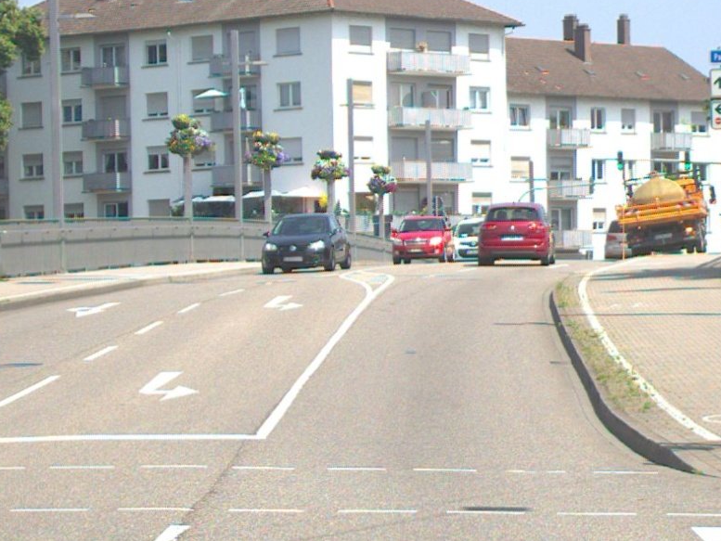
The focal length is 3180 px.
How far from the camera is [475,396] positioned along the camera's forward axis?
34.1m

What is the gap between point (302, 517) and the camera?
20397mm

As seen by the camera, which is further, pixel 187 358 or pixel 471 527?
pixel 187 358

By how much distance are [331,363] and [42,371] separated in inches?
143

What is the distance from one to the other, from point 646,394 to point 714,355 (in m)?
6.53

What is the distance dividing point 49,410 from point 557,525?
13.4 metres

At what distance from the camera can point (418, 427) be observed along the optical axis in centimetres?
2987

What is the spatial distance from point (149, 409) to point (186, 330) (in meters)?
15.4

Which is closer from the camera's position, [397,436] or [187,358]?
[397,436]

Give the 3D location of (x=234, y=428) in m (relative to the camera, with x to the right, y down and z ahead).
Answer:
(-1.17, 1.46, 29.52)

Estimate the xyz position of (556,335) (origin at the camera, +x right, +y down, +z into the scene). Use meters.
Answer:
(2.84, 0.93, 46.25)

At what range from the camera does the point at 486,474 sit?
2463cm

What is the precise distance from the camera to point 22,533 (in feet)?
63.1

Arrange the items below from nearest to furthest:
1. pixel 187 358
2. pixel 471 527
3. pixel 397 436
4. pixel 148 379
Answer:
pixel 471 527 → pixel 397 436 → pixel 148 379 → pixel 187 358

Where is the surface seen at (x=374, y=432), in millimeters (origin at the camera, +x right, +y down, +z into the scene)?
(128, 1486, 29342)

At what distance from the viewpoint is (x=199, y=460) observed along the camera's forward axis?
25.7m

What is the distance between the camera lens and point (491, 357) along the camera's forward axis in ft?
135

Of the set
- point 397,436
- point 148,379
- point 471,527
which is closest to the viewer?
point 471,527

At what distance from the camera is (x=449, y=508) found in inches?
836

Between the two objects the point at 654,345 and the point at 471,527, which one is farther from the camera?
the point at 654,345

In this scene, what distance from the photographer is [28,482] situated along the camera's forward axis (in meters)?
23.9

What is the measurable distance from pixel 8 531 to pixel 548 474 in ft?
21.0

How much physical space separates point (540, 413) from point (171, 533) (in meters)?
13.3
